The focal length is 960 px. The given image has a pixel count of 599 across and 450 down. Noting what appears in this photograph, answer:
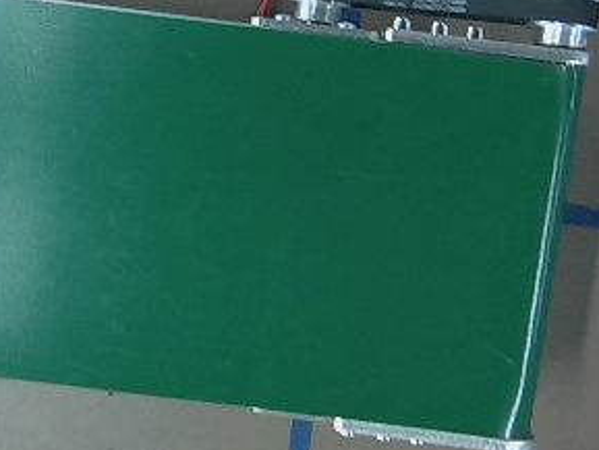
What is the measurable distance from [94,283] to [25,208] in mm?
39

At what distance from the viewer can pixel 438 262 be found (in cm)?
37.2

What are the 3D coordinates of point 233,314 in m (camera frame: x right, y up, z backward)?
(-0.026, -0.035, -0.374)

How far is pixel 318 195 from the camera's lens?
0.368 meters

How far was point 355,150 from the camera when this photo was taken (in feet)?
1.200

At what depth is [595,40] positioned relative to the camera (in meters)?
0.429

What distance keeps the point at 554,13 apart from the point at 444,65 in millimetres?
46

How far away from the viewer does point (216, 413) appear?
17.78 inches

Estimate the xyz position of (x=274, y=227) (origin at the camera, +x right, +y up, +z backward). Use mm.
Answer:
(-10, -1, -370)

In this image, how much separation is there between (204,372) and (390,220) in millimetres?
94

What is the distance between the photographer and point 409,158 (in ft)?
1.201

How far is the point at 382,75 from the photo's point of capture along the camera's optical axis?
0.362 meters

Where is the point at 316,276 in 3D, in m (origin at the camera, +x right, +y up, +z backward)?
(0.006, -0.020, -0.372)

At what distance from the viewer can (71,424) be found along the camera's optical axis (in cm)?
45.2

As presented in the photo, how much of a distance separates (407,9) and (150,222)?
5.13 inches

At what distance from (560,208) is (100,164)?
179mm

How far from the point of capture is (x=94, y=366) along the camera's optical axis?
37.6cm
